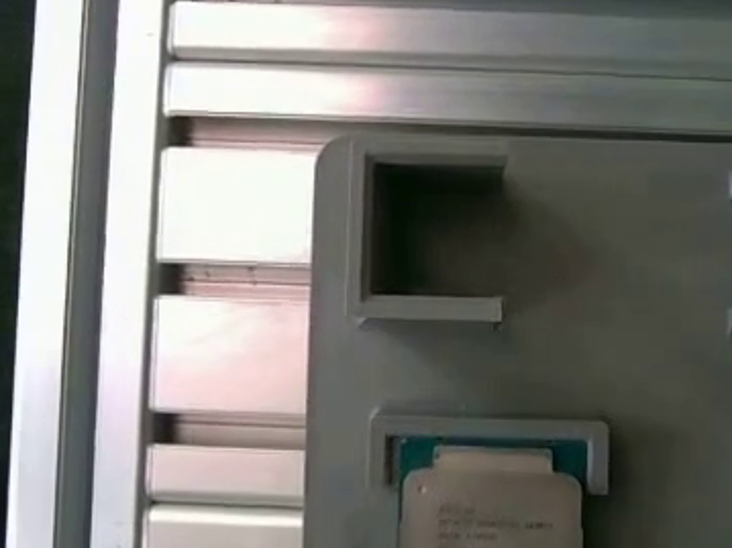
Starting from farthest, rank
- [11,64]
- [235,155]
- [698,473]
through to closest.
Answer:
1. [11,64]
2. [235,155]
3. [698,473]

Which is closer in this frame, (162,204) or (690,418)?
(690,418)

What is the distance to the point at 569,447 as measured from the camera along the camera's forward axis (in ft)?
0.631

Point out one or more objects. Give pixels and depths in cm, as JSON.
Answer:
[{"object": "cpu", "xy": [490, 544], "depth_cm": 18.8}]

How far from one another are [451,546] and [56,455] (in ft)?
0.358

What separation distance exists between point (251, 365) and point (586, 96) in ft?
0.376

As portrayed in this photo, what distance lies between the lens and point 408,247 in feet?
0.679

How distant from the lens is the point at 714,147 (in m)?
0.202

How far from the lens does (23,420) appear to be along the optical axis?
0.738 feet

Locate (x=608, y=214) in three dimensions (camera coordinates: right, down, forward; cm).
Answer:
(6.2, -1.5, 20.4)

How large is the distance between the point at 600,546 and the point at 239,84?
15.4 centimetres

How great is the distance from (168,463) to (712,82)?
17.8cm

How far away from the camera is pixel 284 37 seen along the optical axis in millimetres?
223

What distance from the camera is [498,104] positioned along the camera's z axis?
21.5 centimetres

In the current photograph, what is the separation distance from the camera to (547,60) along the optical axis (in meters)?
0.215

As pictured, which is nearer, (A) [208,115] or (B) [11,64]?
(A) [208,115]

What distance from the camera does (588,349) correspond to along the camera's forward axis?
0.202m

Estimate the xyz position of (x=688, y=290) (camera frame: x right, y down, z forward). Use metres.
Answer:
(0.083, 0.004, 0.201)
